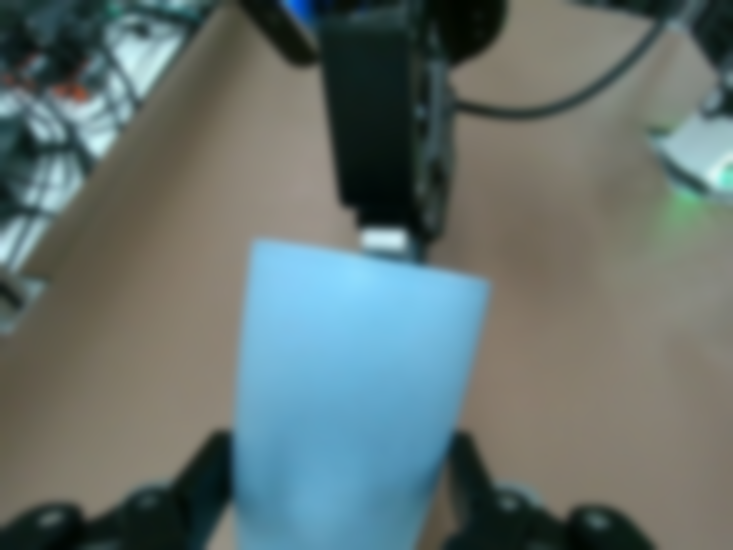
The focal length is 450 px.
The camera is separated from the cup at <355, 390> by 13.3 cm.
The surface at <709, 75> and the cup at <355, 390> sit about 136.2 cm from each other.
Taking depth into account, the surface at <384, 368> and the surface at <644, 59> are 129.9 cm apart.
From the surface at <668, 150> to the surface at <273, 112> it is 71.8 cm.
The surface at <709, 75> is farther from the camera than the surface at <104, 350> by 59.2 cm.
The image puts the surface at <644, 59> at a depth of 108.5 cm.
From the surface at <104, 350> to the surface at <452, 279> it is 47.0 cm.
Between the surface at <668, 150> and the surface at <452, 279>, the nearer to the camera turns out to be the surface at <452, 279>.
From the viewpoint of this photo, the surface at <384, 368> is 13.2 cm away.
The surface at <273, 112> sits 76.8 cm from the camera.
